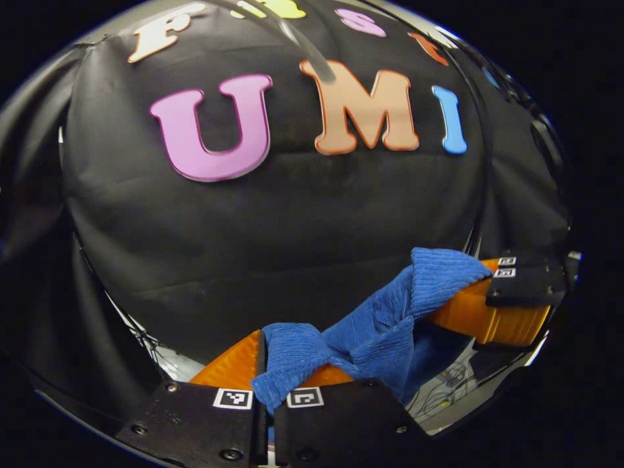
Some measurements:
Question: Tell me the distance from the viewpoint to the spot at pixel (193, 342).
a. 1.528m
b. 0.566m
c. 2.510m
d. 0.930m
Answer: b. 0.566m

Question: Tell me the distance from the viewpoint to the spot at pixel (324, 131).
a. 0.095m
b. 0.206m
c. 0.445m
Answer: c. 0.445m

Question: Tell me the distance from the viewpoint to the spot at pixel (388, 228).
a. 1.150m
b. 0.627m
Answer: b. 0.627m

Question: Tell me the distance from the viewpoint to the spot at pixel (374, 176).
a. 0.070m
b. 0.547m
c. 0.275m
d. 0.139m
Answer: b. 0.547m

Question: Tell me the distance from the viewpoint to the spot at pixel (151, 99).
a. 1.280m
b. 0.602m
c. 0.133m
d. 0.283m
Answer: d. 0.283m

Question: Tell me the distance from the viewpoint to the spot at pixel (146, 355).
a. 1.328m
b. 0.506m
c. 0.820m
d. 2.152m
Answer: b. 0.506m

